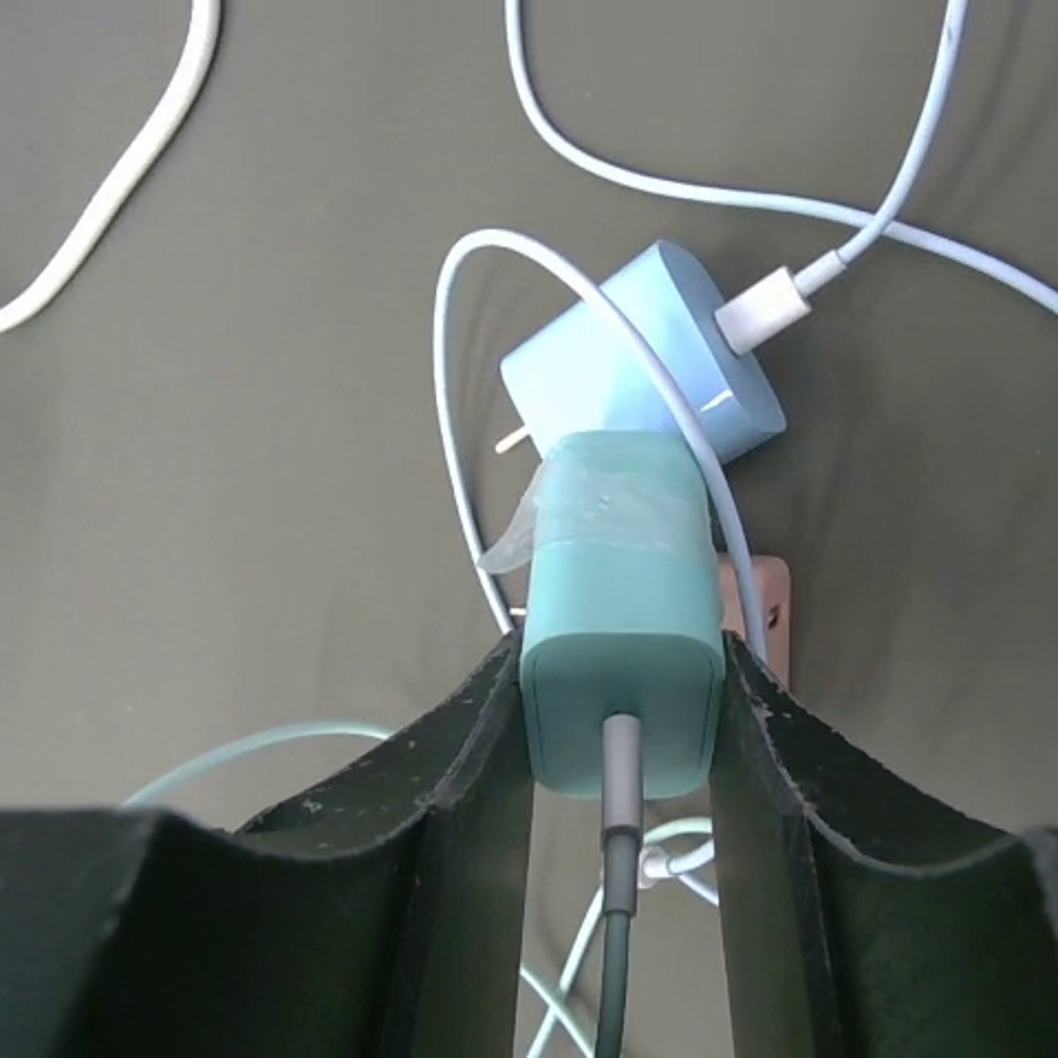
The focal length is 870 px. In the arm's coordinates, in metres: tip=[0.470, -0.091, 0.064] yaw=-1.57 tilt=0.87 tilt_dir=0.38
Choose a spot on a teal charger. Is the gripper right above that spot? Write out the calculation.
Teal charger: at (627, 596)
Spot straight below the gripper: (626, 653)
Error right in the picture ≈ 0.009 m
Error up in the picture ≈ 0.013 m
Picture right, in the arm's axes = (cos(yaw), sin(yaw)) = (cos(-1.57), sin(-1.57)) = (0.001, -1.000)
Picture up, in the arm's axes = (-sin(yaw), cos(yaw)) = (1.000, 0.001)
Move = error right × picture right + error up × picture up = 0.009 × (0.001, -1.000) + 0.013 × (1.000, 0.001) = (0.013, -0.009) m
New position = tip + move = (0.470, -0.091) + (0.013, -0.009) = (0.483, -0.100) m
Distance to move = √(0.013² + (-0.009)²) = 0.016 m
Lined up (within 0.02 m)? 0.016 < 0.02, so yes
